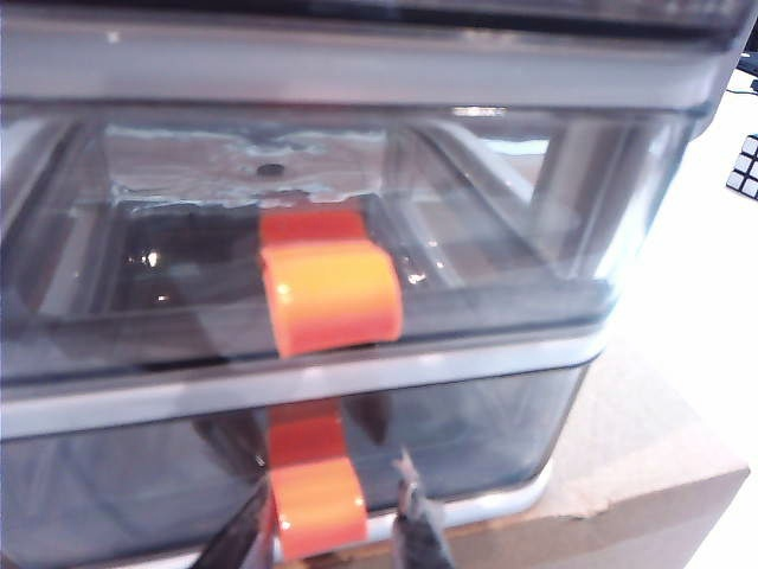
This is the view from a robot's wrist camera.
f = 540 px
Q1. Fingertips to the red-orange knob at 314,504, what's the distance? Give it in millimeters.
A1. Approx. 5mm.

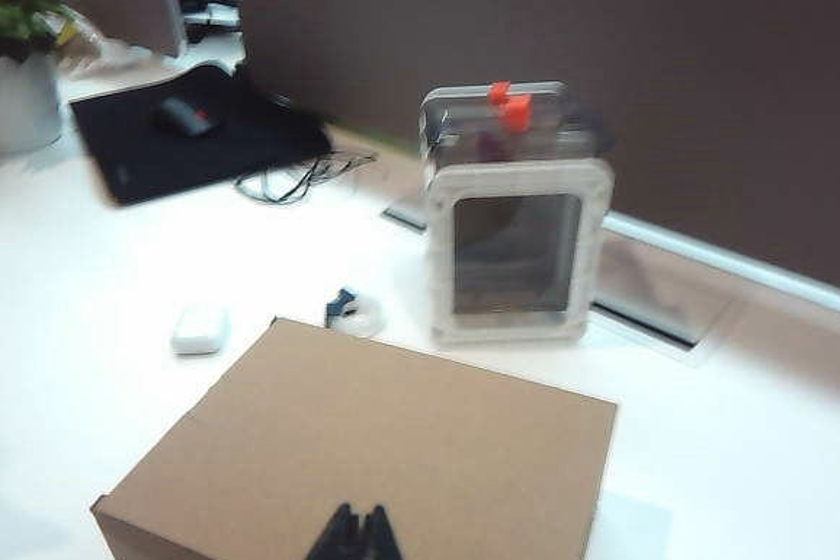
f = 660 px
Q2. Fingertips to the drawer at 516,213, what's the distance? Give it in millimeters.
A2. Approx. 426mm.

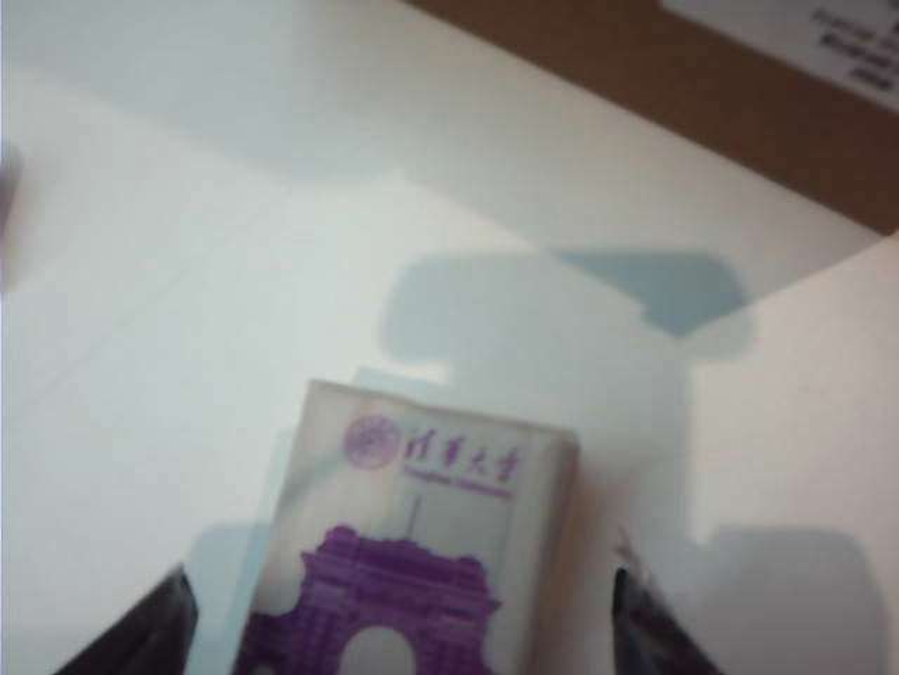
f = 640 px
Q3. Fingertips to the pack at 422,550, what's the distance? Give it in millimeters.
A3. Approx. 14mm.

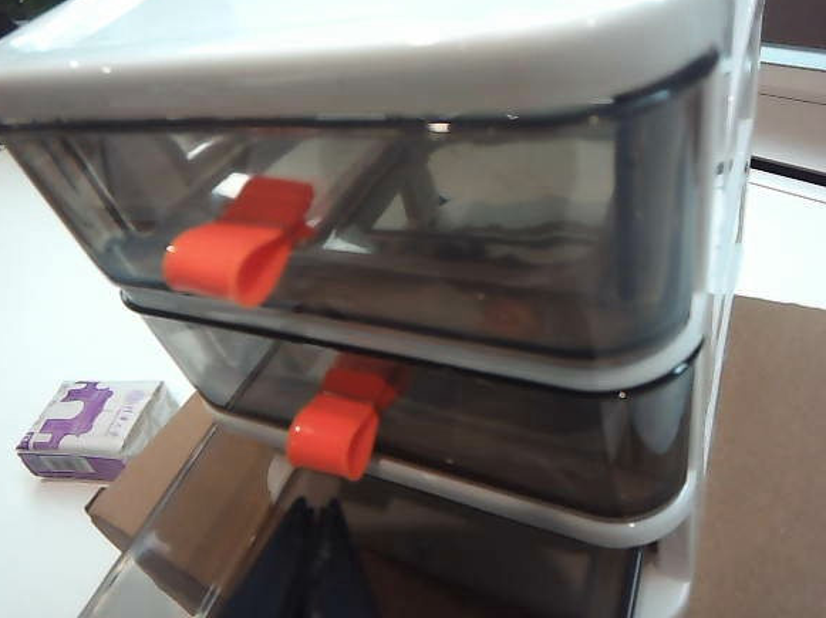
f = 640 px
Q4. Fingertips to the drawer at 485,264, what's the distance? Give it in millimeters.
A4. Approx. 46mm.

